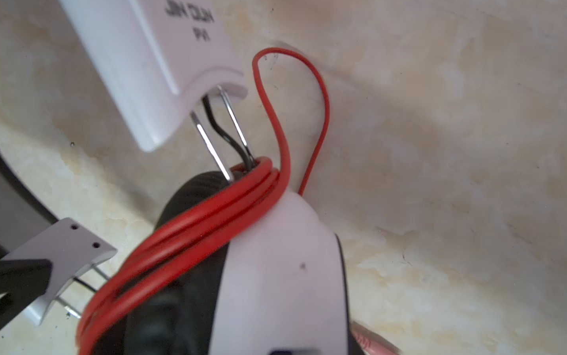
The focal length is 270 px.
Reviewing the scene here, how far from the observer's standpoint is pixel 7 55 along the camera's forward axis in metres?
0.209

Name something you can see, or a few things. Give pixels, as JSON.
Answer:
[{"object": "white-and-black headset", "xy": [282, 274]}, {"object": "orange-red cord", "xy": [187, 240]}]

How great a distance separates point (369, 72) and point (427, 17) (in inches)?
2.12

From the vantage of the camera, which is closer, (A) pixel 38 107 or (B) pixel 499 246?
(B) pixel 499 246

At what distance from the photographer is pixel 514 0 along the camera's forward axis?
18.9cm

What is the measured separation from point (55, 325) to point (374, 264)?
248 millimetres

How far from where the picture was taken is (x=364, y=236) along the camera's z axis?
0.191m

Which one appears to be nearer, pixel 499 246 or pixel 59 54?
pixel 499 246

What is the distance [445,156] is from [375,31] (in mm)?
96

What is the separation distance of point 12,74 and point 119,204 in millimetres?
143

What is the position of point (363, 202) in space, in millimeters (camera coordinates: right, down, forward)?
(55, 16, 191)

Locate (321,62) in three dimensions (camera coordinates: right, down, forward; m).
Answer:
(0.027, -0.079, 0.195)

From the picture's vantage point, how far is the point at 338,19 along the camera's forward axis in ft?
0.640

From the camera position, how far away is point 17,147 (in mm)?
207

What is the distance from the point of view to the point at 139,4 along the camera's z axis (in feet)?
0.191

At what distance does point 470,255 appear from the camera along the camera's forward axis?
18.7 centimetres

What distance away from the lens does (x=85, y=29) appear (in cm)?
5.7
